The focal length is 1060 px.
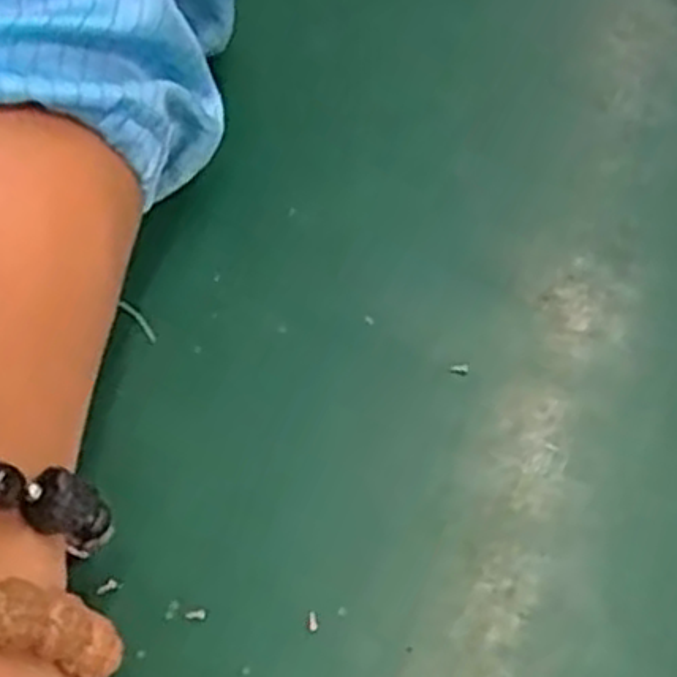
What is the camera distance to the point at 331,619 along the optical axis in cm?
25.5

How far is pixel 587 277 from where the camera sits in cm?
29.4

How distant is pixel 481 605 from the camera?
25.4 cm

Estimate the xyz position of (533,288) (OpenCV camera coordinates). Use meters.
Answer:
(0.054, -0.014, 0.291)

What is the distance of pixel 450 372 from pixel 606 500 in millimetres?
55

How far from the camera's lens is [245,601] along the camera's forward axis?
25.8 cm

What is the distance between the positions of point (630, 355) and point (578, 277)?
0.027 metres

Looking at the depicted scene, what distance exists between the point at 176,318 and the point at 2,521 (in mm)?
93

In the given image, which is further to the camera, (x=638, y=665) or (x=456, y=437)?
(x=456, y=437)

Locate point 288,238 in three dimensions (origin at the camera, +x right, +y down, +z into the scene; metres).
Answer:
(-0.014, -0.028, 0.310)

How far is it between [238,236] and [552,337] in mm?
94

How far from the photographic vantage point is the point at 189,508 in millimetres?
272

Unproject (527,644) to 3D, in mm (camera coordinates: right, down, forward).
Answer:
(46, 74, 248)

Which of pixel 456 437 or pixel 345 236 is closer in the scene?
pixel 456 437

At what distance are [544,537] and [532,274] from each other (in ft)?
0.247

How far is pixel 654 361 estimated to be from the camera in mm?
283

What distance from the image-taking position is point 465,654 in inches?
9.74

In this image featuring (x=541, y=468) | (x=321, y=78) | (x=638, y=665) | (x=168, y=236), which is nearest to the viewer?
(x=638, y=665)

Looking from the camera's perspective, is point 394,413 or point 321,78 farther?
point 321,78

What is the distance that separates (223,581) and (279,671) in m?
0.026

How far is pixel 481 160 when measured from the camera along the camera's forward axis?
32.4 cm

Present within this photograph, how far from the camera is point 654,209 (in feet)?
1.009

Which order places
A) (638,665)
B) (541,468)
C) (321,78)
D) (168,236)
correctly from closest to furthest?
(638,665) < (541,468) < (168,236) < (321,78)
